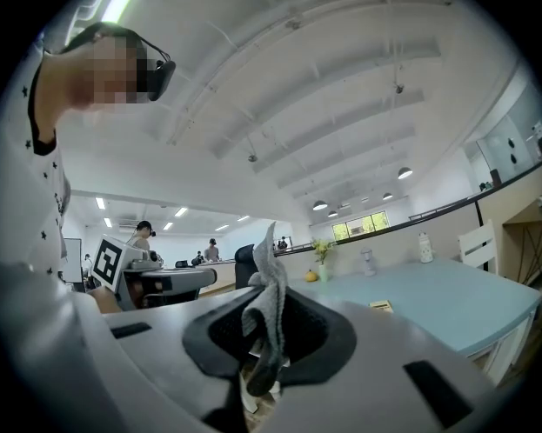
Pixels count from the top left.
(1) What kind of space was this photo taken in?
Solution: A large indoor room
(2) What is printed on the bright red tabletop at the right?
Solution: The tabletop is pale blue, not red
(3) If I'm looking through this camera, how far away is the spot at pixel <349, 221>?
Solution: The spot at pixel <349, 221> sits about 17.7 feet away.
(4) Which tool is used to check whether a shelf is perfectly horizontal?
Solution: A spirit level
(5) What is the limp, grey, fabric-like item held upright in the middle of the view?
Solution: A grey cloth
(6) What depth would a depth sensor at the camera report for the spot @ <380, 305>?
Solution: Maybe 1.1 feet.
